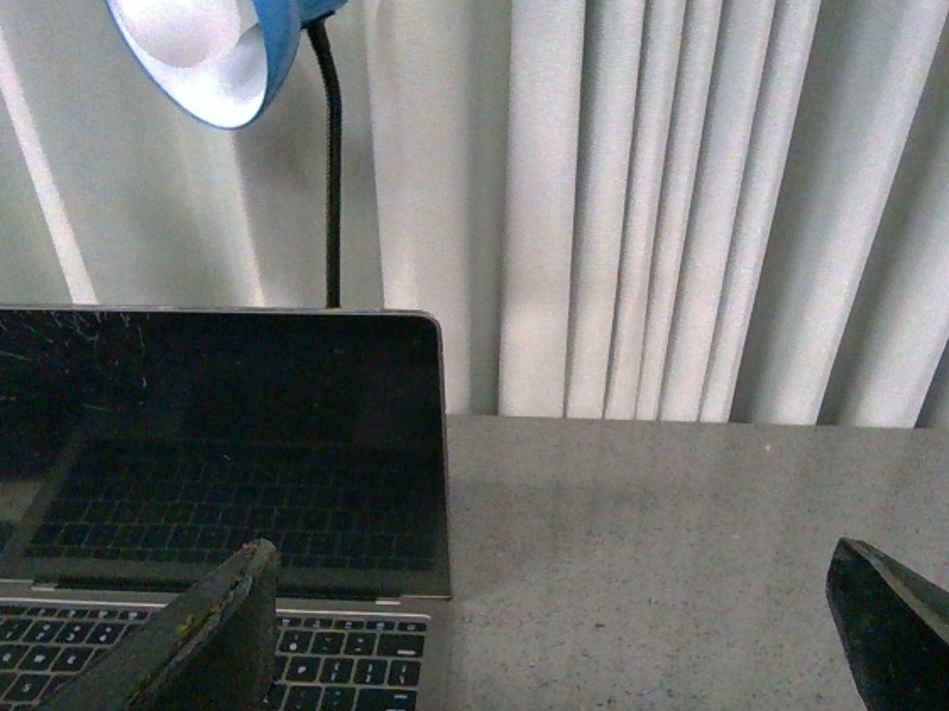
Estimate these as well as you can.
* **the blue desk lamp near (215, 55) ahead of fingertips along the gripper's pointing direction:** 32.1 centimetres
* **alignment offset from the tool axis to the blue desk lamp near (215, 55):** left: 15.1 centimetres; up: 5.5 centimetres
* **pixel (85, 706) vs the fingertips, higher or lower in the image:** lower
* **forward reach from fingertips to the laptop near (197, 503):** 22.3 centimetres
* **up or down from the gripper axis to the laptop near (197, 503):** down
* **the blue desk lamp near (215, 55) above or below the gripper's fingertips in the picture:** above
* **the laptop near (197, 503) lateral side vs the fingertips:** left
